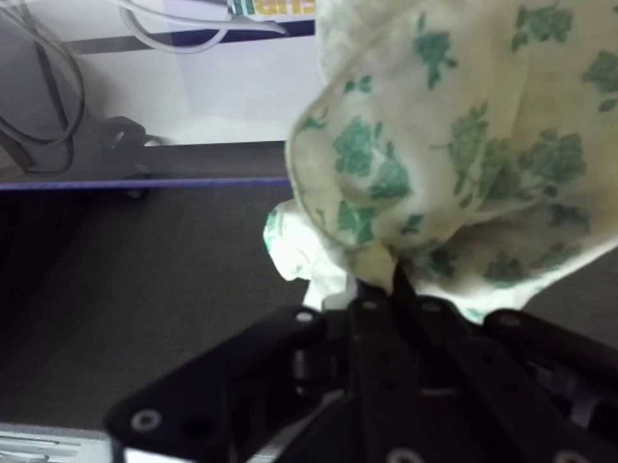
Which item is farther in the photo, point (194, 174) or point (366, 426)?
point (194, 174)

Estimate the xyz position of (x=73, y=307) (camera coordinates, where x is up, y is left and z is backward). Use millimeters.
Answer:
(-92, 285, -560)

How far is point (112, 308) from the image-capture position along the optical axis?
0.554 metres

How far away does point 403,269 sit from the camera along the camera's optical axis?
6.28 inches

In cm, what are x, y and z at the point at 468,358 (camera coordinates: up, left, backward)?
(-2.6, -3.3, -10.0)

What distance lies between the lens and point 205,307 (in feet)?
1.778

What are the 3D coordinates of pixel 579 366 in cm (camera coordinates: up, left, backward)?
(-3.0, -5.9, -10.7)

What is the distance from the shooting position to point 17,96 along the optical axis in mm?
629

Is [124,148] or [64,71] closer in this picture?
[64,71]

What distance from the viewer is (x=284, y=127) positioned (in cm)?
65.1

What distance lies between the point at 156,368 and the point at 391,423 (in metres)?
0.475

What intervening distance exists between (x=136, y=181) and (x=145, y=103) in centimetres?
11.2

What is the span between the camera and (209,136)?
26.59 inches

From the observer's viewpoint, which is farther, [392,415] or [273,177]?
[273,177]

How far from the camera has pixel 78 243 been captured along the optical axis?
0.620 meters

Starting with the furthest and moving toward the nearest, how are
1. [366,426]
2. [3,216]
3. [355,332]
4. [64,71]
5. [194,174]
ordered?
[194,174] > [64,71] > [3,216] > [355,332] > [366,426]

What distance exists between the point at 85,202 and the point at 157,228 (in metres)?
0.124

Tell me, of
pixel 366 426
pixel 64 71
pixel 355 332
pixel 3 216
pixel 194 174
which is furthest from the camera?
pixel 194 174

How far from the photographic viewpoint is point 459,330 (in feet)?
0.386

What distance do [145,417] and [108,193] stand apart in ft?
2.127

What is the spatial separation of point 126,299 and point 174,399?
51.1 cm

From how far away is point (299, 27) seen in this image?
21.01 inches

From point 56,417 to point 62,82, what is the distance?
416mm
